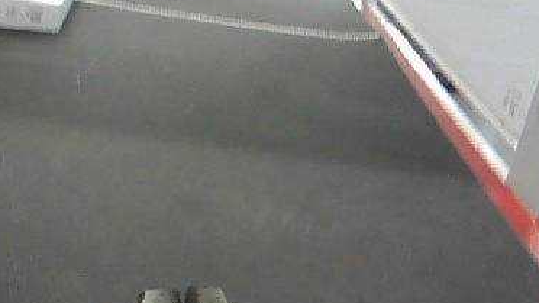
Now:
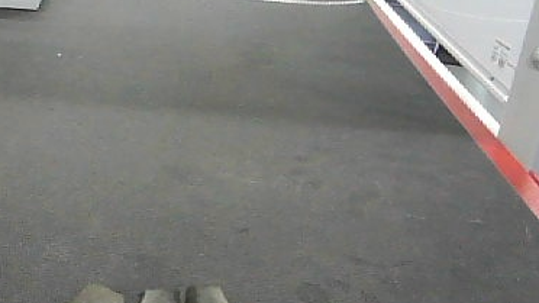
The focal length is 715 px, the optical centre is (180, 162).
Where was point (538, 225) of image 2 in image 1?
out of view
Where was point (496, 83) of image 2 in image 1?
[506, 128]
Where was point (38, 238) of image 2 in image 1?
[53, 266]
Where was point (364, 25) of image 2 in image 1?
[378, 60]
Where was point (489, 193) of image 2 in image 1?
[494, 239]
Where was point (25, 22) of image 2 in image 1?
[47, 45]
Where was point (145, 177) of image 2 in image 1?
[158, 208]
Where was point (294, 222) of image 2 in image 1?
[302, 260]
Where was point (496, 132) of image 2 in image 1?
[504, 179]
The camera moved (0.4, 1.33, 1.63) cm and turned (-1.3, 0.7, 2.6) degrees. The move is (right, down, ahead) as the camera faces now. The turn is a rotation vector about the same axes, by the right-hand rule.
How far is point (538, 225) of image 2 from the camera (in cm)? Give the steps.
Match in image 1: out of view, so can't triangulate
Depth ≈ 55.6 cm
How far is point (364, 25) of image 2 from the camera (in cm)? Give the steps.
Match in image 1: (378, 60)
Lens distortion: small
With the camera's turn undone = (378, 60) rotated by (1.3, -0.7, -2.6) degrees = (364, 35)
Shift in y = 35 - 25 = 10 px
Pixels from centre = 35 - 162 = -127 px
Depth = (focal length · move down - pixels from centre · move ahead) / shift = (715 · 1.33 - (-127) · 1.63) / 10 = (950.95 - (-207.01)) / 10 = 1157.96 / 10 = 115.8 cm
